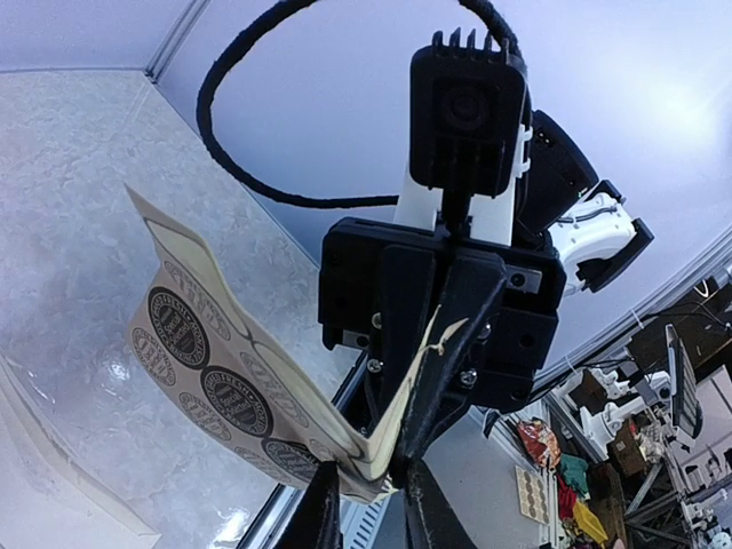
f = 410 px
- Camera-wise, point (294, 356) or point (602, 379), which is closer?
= point (294, 356)
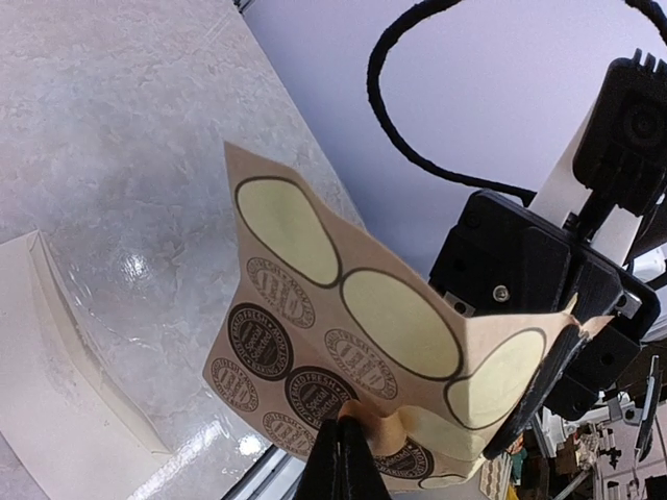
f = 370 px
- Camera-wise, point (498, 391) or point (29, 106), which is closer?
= point (498, 391)
